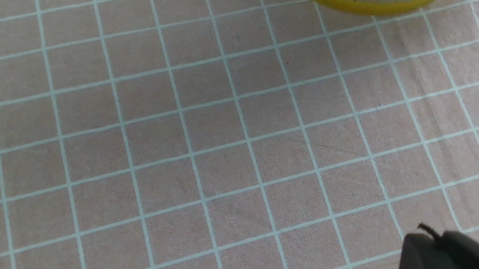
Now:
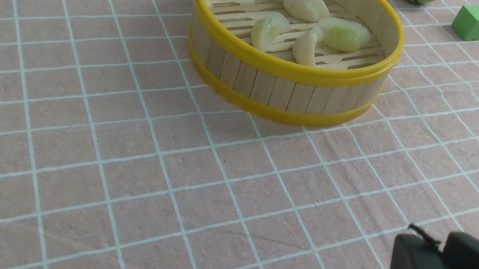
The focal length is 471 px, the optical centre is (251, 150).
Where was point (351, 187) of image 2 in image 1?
[417, 88]
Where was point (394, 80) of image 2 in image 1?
out of view
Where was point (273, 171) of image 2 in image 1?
[336, 72]
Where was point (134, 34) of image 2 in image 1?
out of view
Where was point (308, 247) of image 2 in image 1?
[365, 153]
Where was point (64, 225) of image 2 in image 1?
[143, 134]
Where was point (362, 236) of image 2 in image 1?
[420, 142]
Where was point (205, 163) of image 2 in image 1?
[269, 65]
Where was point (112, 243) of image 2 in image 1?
[186, 151]
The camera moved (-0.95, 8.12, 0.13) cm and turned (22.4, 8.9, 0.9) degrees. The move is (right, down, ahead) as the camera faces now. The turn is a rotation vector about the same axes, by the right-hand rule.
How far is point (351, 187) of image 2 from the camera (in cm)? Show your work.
Same point in image 1: (417, 88)
Lens distortion: small
Without the rotation = (417, 88) rotated by (-22.4, -8.9, -0.9) degrees = (341, 272)
Shift in y = 272 - 187 = 85 px
Pixels from centre = 272 - 150 = 122 px
Depth = (focal length * move down - pixels from centre * move ahead) / shift = (471 * 8.12 - 122 * 0.13) / 85 = (3824.52 - 15.86) / 85 = 3808.66 / 85 = 44.8 cm
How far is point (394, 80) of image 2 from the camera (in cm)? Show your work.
Same point in image 1: out of view, so can't triangulate
Depth by eye ≈ 59.6 cm
